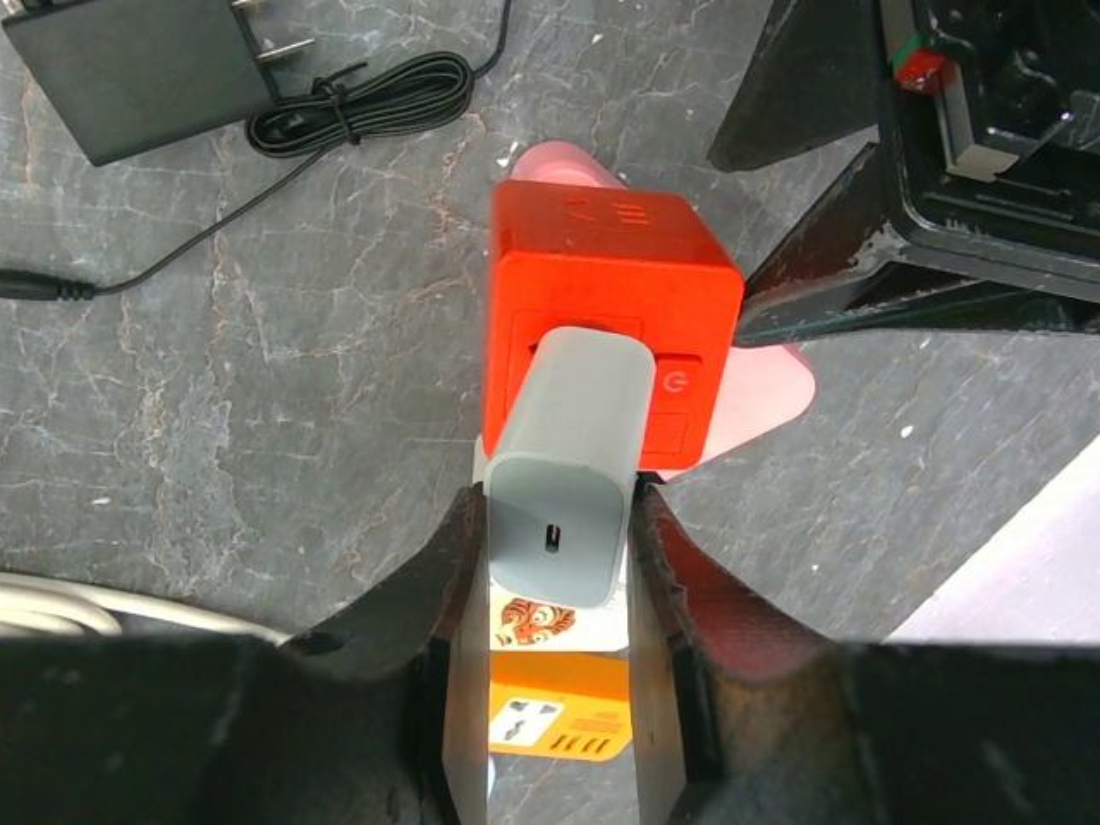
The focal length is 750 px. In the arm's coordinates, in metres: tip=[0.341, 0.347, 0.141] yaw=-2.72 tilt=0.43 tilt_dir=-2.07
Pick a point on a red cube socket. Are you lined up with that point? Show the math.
Red cube socket: at (609, 258)
Spot straight below the gripper: (564, 498)
Gap right in the image ≈ 0.026 m
Gap up in the image ≈ 0.030 m
Image right, in the arm's axes = (cos(yaw), sin(yaw)) = (cos(-2.72), sin(-2.72)) = (-0.912, -0.409)
Image up, in the arm's axes = (-sin(yaw), cos(yaw)) = (0.409, -0.912)
Move = gap right * image right + gap up * image up = 0.026 * (-0.912, -0.409) + 0.030 * (0.409, -0.912) = (-0.011, -0.038) m
New position = tip + move = (0.341, 0.347) + (-0.011, -0.038) = (0.330, 0.309) m
Length of the move = sqrt((-0.011)^2 + (-0.038)^2) = 0.040 m
Lined up (within 0.02 m)? 0.040 >= 0.02, so no
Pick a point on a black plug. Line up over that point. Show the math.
Black plug: at (148, 67)
Spot straight below the gripper: (564, 498)
Gap right in the image ≈ -0.065 m
Gap up in the image ≈ 0.064 m
Image right, in the arm's axes = (cos(yaw), sin(yaw)) = (cos(-2.72), sin(-2.72)) = (-0.912, -0.409)
Image up, in the arm's axes = (-sin(yaw), cos(yaw)) = (0.409, -0.912)
Move = gap right * image right + gap up * image up = -0.065 * (-0.912, -0.409) + 0.064 * (0.409, -0.912) = (0.085, -0.032) m
New position = tip + move = (0.341, 0.347) + (0.085, -0.032) = (0.426, 0.315) m
Length of the move = sqrt(0.085^2 + (-0.032)^2) = 0.091 m
Already lined up (within 0.02 m)? 0.091 >= 0.02, so no
